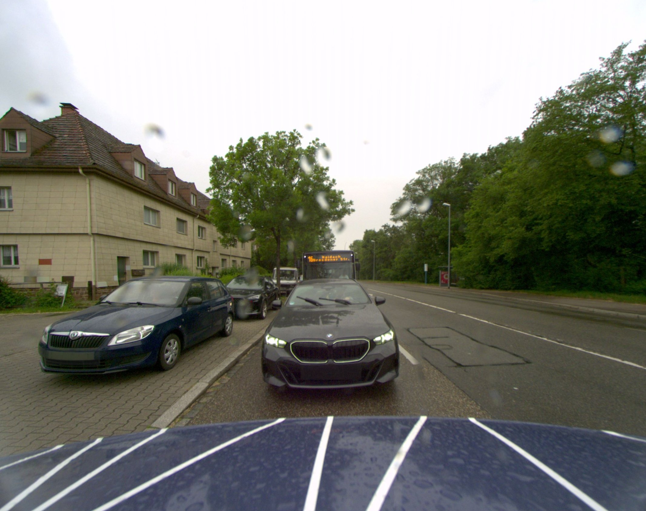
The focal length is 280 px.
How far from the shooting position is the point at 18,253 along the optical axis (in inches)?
525

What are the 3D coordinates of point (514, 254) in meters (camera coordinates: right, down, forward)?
(15.10, -0.04, 21.28)

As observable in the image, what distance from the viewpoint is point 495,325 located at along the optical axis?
318 inches

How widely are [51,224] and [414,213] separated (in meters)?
49.0

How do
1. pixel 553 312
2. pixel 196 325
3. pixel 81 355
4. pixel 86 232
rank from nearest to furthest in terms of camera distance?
pixel 81 355 < pixel 196 325 < pixel 553 312 < pixel 86 232

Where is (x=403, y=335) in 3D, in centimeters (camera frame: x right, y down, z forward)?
(216, 216, 718)

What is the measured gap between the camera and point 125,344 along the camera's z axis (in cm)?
376

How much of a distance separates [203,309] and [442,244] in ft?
170

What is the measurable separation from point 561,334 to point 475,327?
6.57 ft

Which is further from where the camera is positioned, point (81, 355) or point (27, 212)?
point (27, 212)

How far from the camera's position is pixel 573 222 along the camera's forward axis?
48.8 ft

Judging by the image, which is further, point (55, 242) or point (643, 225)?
point (643, 225)

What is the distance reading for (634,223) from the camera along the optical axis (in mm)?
14453

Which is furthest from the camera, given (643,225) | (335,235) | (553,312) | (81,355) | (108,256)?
(335,235)

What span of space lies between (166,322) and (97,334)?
2.82 ft

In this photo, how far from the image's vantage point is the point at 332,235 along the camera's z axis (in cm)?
4224

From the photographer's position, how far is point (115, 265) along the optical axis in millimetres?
14520

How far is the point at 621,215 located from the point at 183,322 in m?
23.1

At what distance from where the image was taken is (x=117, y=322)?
4103 mm

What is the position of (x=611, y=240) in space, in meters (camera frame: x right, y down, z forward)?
(16.11, -0.79, 14.98)

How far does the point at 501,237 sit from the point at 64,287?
93.4ft

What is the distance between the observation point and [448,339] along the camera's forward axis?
656 centimetres

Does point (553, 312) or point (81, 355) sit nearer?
point (81, 355)
